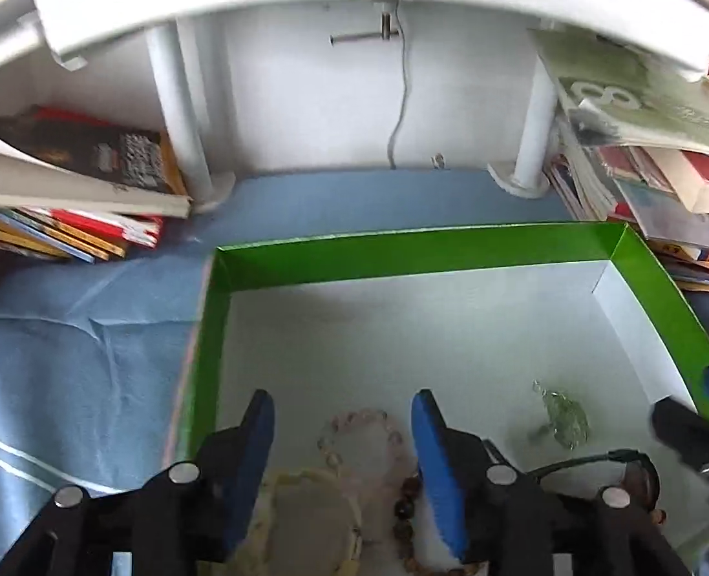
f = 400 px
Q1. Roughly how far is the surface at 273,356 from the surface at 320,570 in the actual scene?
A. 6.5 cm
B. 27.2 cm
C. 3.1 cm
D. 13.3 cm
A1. D

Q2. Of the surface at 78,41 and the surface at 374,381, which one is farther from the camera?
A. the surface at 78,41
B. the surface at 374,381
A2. B

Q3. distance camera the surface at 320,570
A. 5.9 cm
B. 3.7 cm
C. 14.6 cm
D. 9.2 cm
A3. C

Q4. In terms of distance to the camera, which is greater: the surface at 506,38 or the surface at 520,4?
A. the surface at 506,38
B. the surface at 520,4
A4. A

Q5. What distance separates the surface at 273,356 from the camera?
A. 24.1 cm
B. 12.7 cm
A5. A

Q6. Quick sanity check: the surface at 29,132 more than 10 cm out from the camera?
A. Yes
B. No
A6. A

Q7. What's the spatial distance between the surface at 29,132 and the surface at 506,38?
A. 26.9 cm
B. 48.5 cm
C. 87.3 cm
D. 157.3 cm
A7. B

